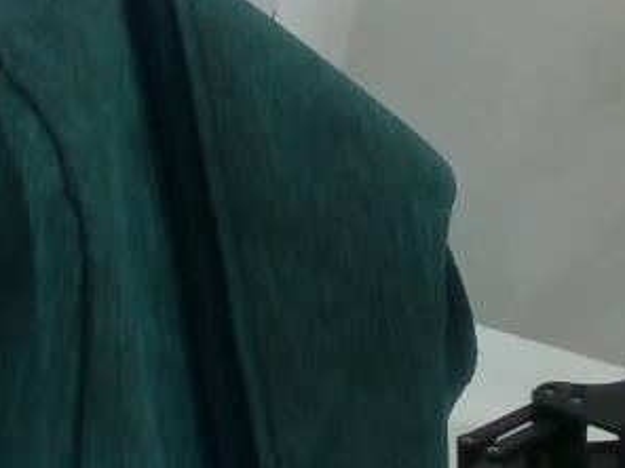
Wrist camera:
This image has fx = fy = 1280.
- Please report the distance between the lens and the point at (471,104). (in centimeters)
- About 146.3 cm
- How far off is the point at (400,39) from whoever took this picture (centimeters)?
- About 146.6 cm
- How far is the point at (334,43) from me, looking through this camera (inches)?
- About 56.9 in
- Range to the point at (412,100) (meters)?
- About 1.470 m
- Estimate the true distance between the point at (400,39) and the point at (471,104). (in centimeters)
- About 10.8 cm
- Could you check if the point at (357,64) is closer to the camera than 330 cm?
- Yes
